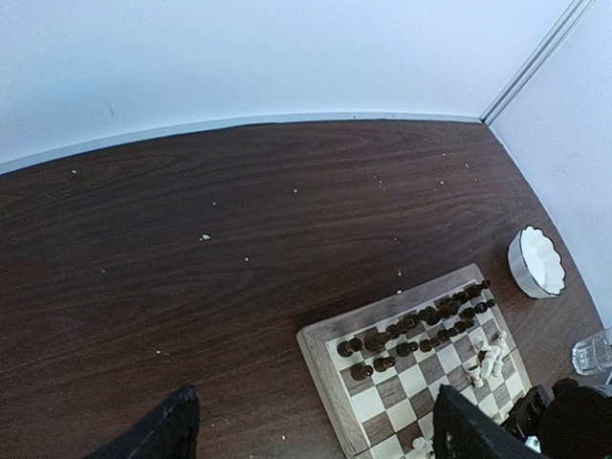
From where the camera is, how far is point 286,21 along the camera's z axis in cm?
36.5

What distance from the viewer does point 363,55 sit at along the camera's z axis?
0.47m

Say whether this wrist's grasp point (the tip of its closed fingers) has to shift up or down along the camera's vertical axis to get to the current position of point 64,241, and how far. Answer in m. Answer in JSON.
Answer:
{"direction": "up", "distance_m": 0.051}

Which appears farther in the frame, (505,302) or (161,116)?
(505,302)

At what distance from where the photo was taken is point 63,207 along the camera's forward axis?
0.32 m

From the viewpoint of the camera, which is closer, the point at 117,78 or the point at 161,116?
the point at 117,78

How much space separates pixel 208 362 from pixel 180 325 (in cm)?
4.9

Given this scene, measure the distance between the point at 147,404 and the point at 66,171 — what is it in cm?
31.7

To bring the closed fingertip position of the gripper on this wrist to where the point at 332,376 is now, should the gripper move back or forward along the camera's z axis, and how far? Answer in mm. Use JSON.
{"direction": "forward", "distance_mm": 211}

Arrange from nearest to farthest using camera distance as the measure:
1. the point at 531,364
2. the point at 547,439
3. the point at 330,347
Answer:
the point at 547,439 → the point at 330,347 → the point at 531,364

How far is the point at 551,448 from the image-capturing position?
0.14 meters

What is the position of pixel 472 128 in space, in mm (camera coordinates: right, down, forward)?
(389, -274, 700)

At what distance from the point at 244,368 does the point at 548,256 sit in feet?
1.88

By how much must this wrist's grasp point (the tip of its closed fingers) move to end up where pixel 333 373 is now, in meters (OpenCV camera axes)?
(0.017, 0.082, 0.212)

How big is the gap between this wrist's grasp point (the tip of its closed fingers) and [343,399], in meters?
0.23

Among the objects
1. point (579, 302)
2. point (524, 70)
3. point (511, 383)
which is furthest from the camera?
point (524, 70)

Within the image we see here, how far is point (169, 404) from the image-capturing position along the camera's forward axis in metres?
0.08

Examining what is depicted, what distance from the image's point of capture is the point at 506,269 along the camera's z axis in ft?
1.62

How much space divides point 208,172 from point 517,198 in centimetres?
62.8

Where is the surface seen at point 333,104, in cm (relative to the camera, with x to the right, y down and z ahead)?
(3.3, -24.3, 54.7)

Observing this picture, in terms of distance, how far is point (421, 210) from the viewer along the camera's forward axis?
1.610ft

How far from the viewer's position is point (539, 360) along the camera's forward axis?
0.42 meters

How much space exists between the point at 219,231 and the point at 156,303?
0.371 ft

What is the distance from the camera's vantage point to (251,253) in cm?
37.0

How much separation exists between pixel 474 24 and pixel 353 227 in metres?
0.46

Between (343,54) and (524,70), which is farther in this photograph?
(524,70)

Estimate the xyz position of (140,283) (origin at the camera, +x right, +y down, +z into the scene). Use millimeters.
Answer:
(-190, 48, 313)
